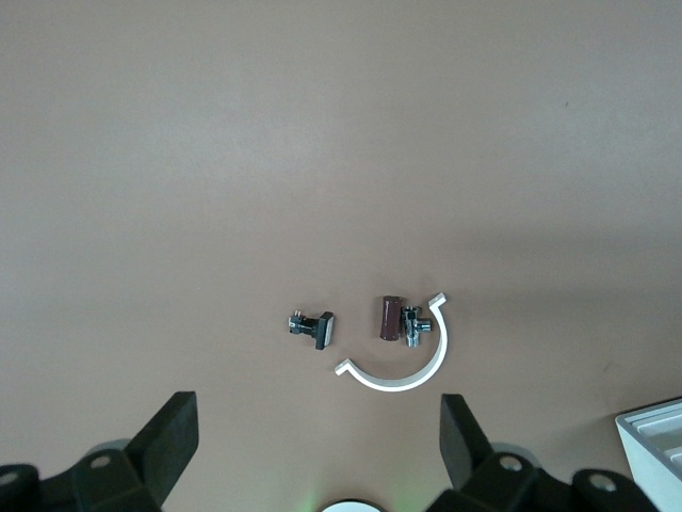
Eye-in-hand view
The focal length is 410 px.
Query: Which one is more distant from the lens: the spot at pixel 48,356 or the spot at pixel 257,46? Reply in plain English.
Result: Probably the spot at pixel 48,356.
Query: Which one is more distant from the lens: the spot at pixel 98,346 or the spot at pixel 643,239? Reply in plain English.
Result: Probably the spot at pixel 98,346.
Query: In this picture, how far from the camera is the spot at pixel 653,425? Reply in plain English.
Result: 23.3 in, roughly.
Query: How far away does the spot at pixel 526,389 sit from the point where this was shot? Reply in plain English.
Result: It's 24.5 in away.
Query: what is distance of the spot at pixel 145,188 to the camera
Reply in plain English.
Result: 24.0 in or so.
